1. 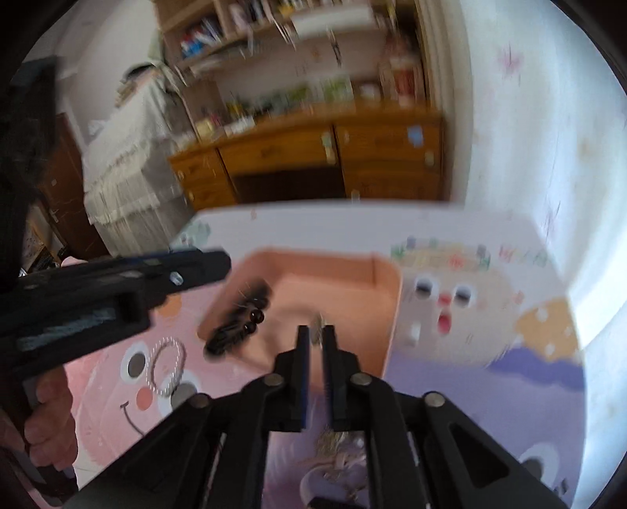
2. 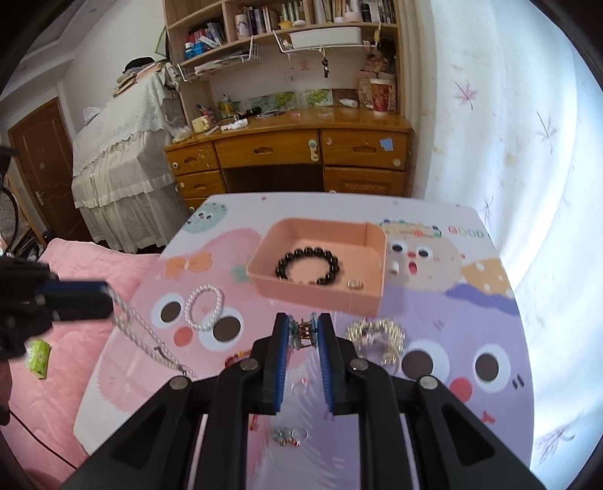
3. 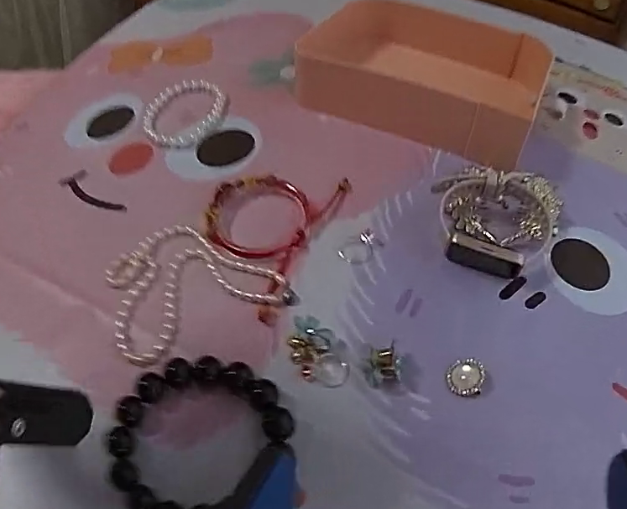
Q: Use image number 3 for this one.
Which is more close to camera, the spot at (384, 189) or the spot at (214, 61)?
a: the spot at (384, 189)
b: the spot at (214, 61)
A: a
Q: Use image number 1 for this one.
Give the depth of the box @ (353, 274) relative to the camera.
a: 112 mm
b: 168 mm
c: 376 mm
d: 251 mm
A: d
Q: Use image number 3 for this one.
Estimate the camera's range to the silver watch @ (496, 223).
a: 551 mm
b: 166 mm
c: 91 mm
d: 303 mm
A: d
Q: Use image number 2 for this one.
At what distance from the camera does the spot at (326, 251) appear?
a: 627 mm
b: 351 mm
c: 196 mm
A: b
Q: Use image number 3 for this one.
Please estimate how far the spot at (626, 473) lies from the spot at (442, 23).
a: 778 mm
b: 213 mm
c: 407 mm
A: c
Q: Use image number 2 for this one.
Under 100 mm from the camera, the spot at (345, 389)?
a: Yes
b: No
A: a
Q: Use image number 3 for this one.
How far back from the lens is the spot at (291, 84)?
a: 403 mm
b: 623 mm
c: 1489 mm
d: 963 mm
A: a
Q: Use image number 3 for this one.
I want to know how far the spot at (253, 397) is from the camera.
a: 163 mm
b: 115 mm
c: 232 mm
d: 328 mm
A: c
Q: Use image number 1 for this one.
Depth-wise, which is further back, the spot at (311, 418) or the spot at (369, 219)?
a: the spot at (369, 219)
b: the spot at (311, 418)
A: a
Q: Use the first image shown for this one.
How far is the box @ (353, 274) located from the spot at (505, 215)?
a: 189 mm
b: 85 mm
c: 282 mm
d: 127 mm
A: c
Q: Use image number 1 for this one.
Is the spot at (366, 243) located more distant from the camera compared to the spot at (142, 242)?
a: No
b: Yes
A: a
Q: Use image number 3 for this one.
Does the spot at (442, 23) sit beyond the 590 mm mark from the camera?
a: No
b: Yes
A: a
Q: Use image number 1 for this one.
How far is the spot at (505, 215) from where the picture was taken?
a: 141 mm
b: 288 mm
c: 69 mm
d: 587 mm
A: b
